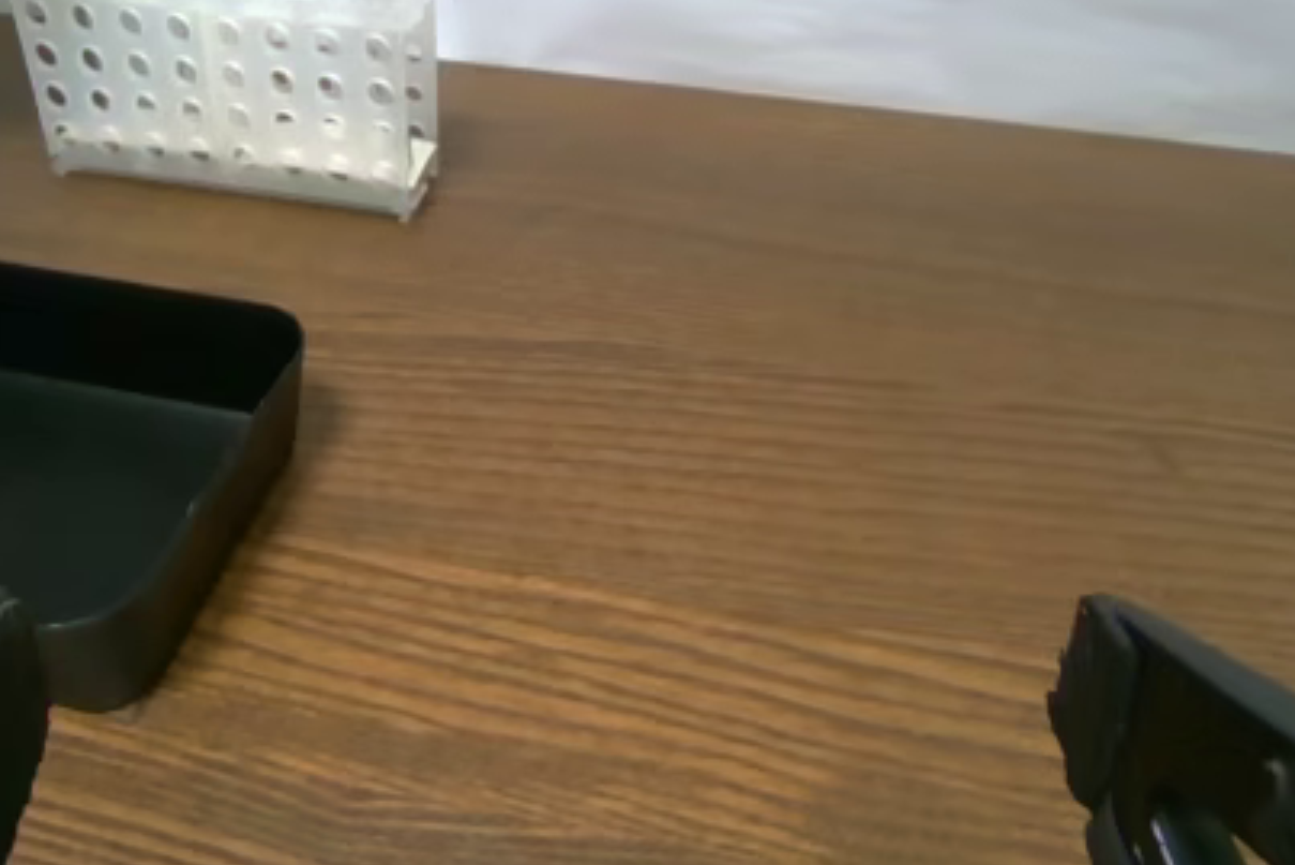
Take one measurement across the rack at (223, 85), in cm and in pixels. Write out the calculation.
Actual size ≈ 17.6 cm
Edge pixels: (10, 11), (434, 68)
Apparent size = sqrt((434 - 10)^2 + (68 - 11)^2) = 428 px
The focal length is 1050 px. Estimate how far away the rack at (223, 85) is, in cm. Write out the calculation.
Depth = focal length * actual size / apparent size = 1050 * 17.6 / 428 = 43.2 cm
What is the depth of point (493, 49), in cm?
61.7
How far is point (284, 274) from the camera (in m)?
0.43
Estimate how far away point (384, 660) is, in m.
0.28
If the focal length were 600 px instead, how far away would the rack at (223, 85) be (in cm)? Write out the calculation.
Depth = focal length * actual size / apparent size = 600 * 17.6 / 428 = 24.7 cm
